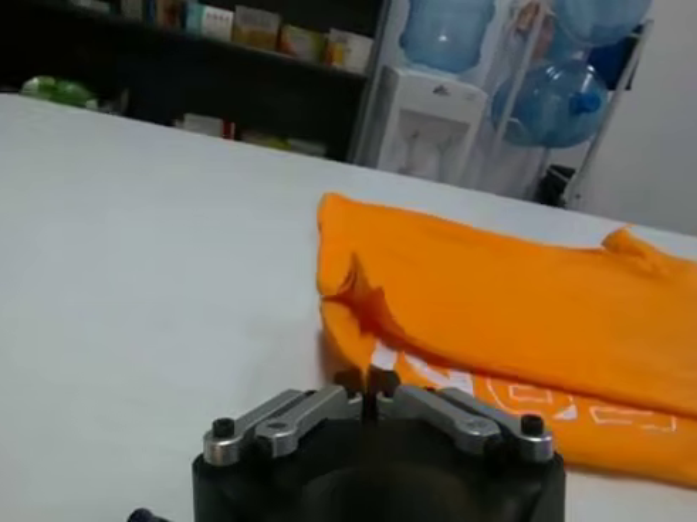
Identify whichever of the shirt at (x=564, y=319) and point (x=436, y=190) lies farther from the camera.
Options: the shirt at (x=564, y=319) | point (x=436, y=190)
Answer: point (x=436, y=190)
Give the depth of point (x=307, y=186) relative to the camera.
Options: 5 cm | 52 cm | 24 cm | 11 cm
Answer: 52 cm
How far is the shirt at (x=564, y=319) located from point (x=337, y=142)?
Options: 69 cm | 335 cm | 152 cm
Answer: 152 cm
